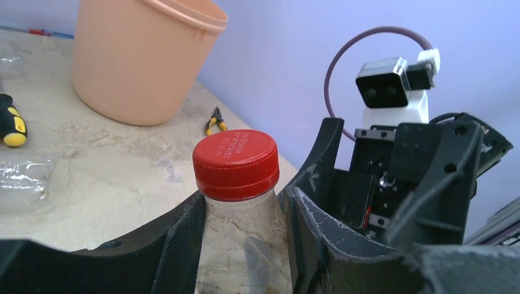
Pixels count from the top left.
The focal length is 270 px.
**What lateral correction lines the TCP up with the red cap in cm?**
left: 0.5 centimeters

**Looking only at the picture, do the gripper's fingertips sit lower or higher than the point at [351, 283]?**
higher

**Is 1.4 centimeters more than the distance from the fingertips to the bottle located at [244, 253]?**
no

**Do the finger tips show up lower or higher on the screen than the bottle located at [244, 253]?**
higher

